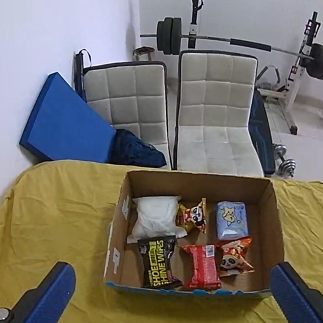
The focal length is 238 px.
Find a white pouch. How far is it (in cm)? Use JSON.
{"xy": [155, 219], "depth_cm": 52.1}
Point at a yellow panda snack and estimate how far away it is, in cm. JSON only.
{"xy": [192, 219], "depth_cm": 53.7}
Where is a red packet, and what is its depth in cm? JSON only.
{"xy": [204, 267], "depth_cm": 49.2}
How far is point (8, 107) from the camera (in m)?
0.54
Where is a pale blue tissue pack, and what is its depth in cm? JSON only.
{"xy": [231, 225], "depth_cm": 53.9}
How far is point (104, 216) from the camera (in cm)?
59.3
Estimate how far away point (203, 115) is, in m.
1.25
